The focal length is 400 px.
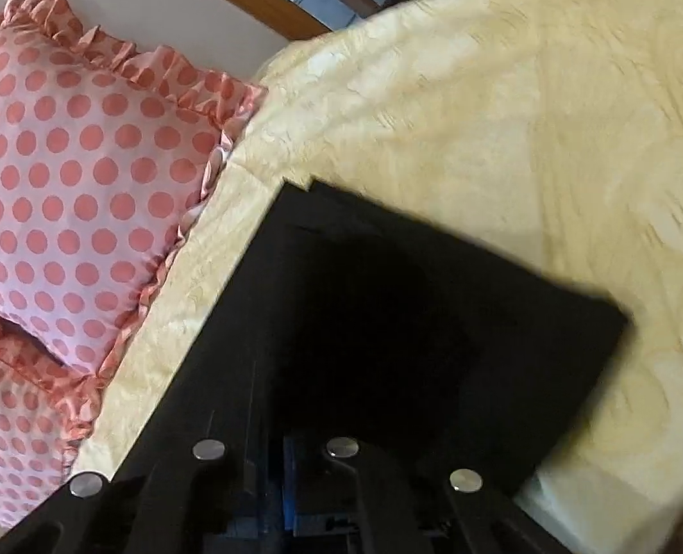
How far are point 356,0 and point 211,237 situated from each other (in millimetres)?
2041

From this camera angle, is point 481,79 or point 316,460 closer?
point 316,460

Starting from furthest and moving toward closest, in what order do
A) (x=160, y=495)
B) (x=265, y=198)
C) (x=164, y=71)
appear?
(x=164, y=71) > (x=265, y=198) > (x=160, y=495)

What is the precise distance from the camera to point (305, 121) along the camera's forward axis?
0.844ft

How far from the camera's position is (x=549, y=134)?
11.2cm

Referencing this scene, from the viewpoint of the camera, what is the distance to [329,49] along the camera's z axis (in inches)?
10.90

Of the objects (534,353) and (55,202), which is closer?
(534,353)

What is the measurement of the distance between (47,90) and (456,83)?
1.333 ft

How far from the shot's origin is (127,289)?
15.38 inches

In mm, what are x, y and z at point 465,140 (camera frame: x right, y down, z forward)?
(49, -52, 141)

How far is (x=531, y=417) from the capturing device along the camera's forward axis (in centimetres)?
8.9

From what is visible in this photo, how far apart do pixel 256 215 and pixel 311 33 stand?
470mm

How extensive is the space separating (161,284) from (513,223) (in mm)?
362

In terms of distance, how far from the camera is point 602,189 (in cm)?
9.4

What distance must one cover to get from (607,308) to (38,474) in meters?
0.696

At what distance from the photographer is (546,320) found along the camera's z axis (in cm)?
9.6

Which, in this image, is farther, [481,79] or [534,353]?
[481,79]

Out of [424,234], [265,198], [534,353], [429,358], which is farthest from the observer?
[265,198]

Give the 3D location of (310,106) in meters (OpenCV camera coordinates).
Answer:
(-0.019, -0.121, 0.262)

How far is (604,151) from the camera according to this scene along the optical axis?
3.74 inches

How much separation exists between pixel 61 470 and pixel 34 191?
420 mm

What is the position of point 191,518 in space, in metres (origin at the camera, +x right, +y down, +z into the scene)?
(-0.025, 0.044, 0.057)

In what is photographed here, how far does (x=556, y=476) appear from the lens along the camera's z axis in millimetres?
77
